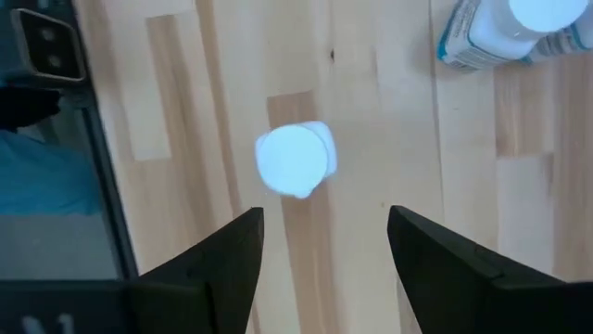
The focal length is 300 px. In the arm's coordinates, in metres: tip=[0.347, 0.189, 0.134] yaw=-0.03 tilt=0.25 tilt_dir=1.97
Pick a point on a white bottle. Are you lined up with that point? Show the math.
White bottle: at (495, 31)
Going straight down, the gripper lands at: (331, 170)
Gap right in the image ~ 0.087 m
Gap up in the image ~ 0.086 m
Image right, in the arm's axes = (cos(yaw), sin(yaw)) = (cos(-0.03), sin(-0.03)) = (1.000, -0.030)
Image up, in the arm's axes = (-sin(yaw), cos(yaw)) = (0.030, 1.000)
Move = gap right * image right + gap up * image up = 0.087 * (1.000, -0.030) + 0.086 * (0.030, 1.000) = (0.090, 0.083) m
Goal = tip + move = (0.347, 0.189) + (0.090, 0.083) = (0.437, 0.272) m
Length of the move = sqrt(0.090**2 + 0.083**2) = 0.122 m
Lined up (within 0.02 m)? 0.122 >= 0.02, so no
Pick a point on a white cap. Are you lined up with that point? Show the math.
White cap: at (530, 19)
Going straight down, the gripper lands at: (331, 170)
Gap right in the image ~ 0.095 m
Gap up in the image ~ 0.086 m
Image right, in the arm's axes = (cos(yaw), sin(yaw)) = (cos(-0.03), sin(-0.03)) = (1.000, -0.030)
Image up, in the arm's axes = (-sin(yaw), cos(yaw)) = (0.030, 1.000)
Move = gap right * image right + gap up * image up = 0.095 * (1.000, -0.030) + 0.086 * (0.030, 1.000) = (0.098, 0.083) m
Goal = tip + move = (0.347, 0.189) + (0.098, 0.083) = (0.445, 0.272) m
Length of the move = sqrt(0.098**2 + 0.083**2) = 0.128 m
Lined up (within 0.02 m)? 0.128 >= 0.02, so no
